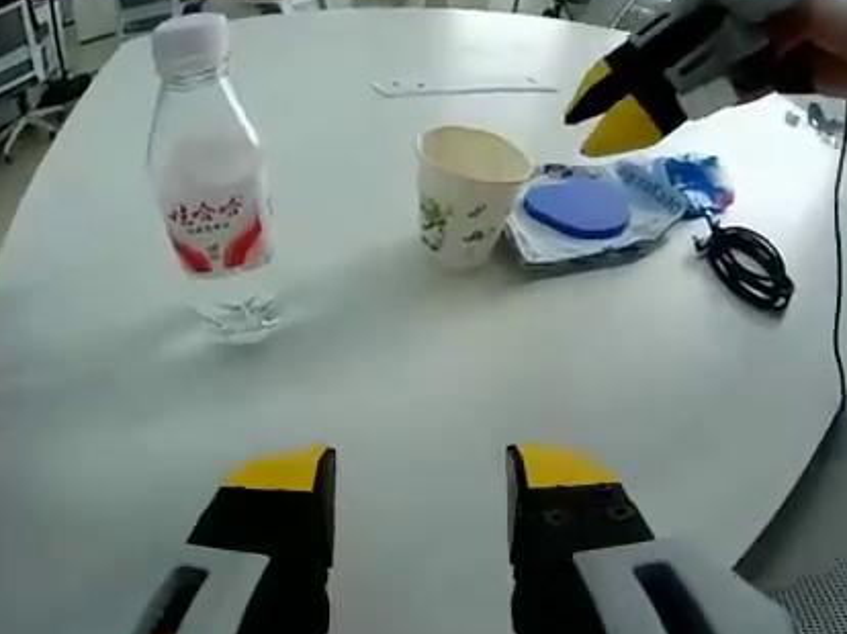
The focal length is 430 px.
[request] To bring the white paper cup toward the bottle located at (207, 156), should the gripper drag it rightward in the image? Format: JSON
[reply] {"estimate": "no"}
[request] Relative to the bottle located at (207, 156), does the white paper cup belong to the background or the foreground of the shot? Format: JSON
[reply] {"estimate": "the background"}
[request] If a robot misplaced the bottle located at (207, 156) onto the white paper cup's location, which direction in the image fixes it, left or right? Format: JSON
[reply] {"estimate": "left"}
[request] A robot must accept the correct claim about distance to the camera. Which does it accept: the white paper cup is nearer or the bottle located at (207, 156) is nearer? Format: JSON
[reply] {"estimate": "the bottle is nearer"}
